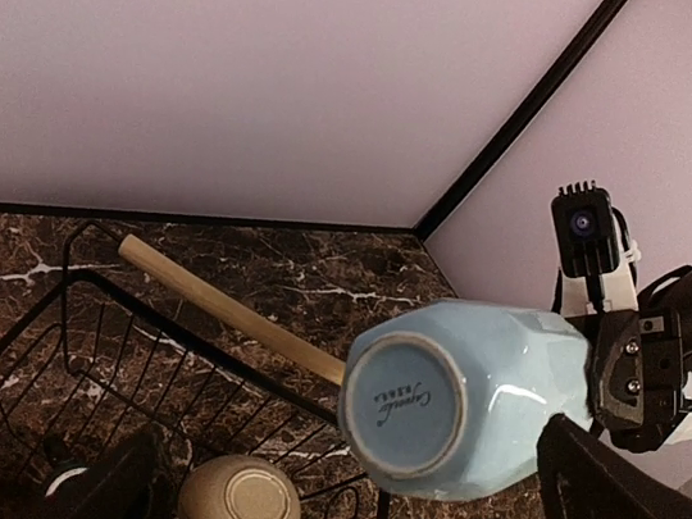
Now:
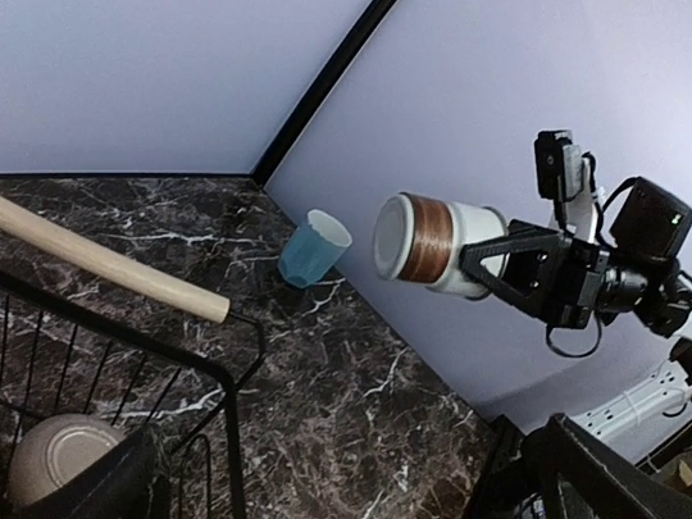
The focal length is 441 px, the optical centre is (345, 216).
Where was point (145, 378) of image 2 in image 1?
[303, 423]
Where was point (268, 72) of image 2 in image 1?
[441, 141]
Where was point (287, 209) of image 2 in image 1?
[444, 269]
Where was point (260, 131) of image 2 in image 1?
[428, 192]
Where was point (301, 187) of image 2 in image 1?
[460, 249]
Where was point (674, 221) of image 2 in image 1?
moved
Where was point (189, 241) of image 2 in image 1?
[354, 297]
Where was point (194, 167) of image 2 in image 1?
[362, 220]
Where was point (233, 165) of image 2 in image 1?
[399, 220]
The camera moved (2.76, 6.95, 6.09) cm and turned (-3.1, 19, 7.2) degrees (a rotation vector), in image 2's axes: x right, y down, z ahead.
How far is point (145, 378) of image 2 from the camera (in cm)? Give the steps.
Match in image 1: (303, 423)
Lens distortion: too large to triangulate
Estimated depth ≈ 39.9 cm
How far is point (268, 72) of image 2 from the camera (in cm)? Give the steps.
Match in image 1: (441, 141)
Lens distortion: too large to triangulate
Estimated depth ≈ 76.9 cm
